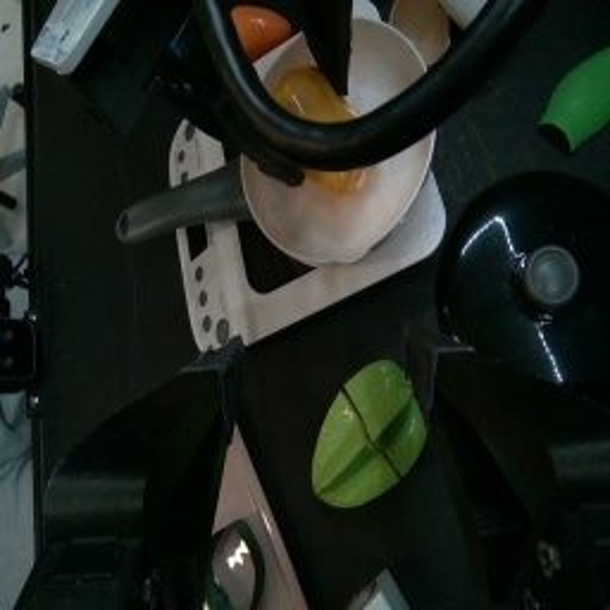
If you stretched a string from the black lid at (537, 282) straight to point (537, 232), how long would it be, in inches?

1.5 in.

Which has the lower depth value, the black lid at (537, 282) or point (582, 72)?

The black lid at (537, 282).

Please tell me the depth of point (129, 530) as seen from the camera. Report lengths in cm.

6.9 cm.

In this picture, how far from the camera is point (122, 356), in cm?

32.9 cm.

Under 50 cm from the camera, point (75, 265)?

Yes.

